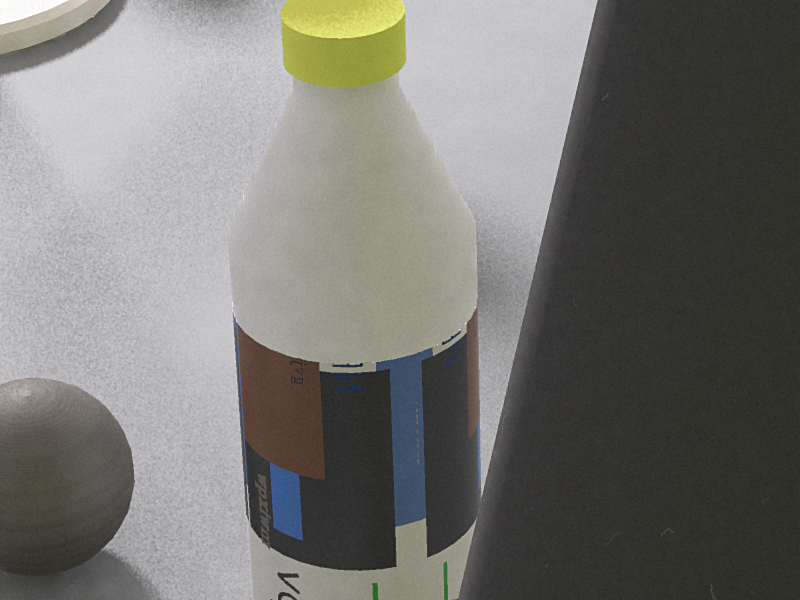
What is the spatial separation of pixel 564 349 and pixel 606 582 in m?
0.03

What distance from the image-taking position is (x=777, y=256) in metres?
0.34

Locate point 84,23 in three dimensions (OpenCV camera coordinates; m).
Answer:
(-0.125, -0.110, 1.168)

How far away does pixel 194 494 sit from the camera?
88.6 cm

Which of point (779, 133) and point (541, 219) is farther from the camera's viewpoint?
point (541, 219)

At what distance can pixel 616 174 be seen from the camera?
0.34 meters

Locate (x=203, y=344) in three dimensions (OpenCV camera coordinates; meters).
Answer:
(-0.064, 0.014, 0.959)

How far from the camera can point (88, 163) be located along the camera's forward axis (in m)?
1.07

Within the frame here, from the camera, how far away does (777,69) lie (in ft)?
1.06

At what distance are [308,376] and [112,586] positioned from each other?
0.15m

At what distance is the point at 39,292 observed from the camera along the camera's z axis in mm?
990

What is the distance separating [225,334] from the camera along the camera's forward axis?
964mm

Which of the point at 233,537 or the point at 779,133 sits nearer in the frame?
the point at 779,133

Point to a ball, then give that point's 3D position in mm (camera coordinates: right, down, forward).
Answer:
[59,476], at (-95, 49, 819)

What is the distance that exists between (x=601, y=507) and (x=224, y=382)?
0.58 meters

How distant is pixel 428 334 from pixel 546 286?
14.25 inches

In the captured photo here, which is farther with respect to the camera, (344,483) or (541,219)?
(541,219)

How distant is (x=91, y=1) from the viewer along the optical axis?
45.82 inches
